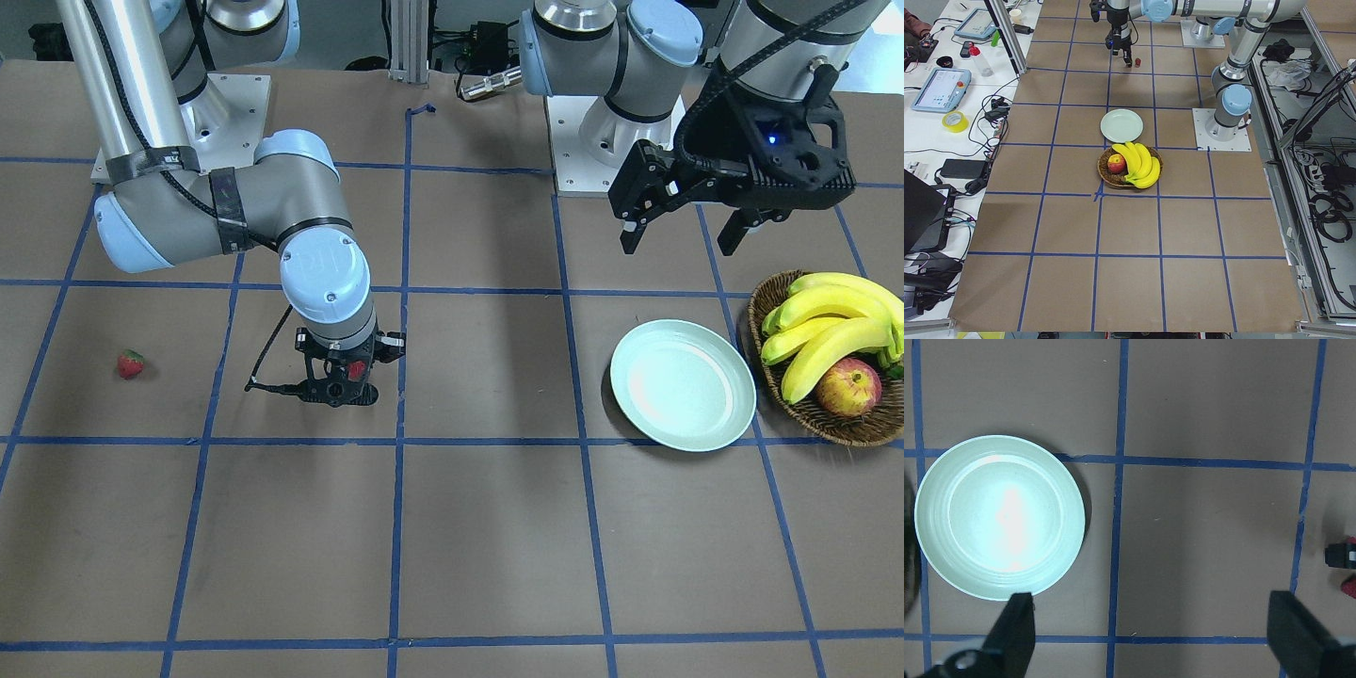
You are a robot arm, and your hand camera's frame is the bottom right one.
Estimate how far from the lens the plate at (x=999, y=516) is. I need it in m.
It's 0.469 m away.
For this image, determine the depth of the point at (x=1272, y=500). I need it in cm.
Roughly 49.8 cm.
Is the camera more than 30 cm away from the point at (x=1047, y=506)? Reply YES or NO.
YES.
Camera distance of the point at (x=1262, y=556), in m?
Approximately 0.510 m.
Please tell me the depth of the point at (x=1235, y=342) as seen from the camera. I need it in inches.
18.1 in from the camera.
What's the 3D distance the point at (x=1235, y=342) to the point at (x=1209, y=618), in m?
Roughly 0.348 m in a straight line.
